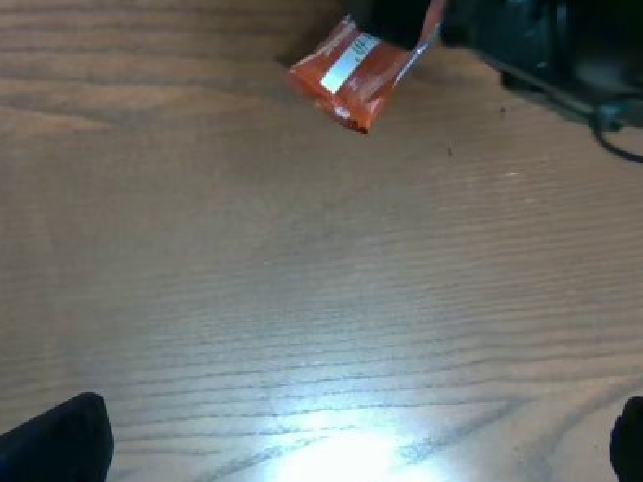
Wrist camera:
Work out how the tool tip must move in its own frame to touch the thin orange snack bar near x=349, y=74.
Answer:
0.5 cm left, 3.1 cm up, 19.8 cm forward
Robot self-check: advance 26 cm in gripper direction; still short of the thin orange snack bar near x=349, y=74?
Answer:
No
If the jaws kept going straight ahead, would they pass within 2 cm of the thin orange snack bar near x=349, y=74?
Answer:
No
